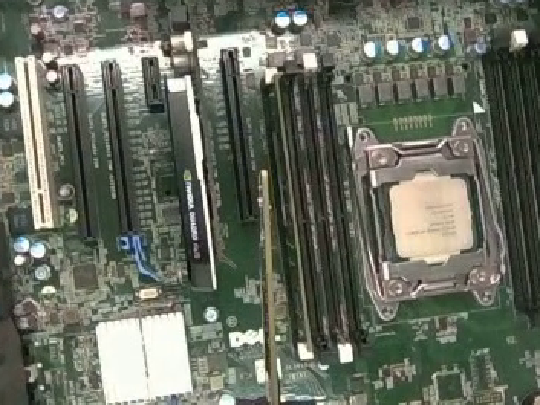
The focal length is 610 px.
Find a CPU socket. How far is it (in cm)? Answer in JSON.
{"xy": [432, 240], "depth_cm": 32.0}
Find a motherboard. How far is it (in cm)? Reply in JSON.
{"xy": [384, 92], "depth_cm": 32.2}
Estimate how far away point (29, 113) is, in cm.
29.7
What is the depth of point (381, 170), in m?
0.320
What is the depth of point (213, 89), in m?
0.319
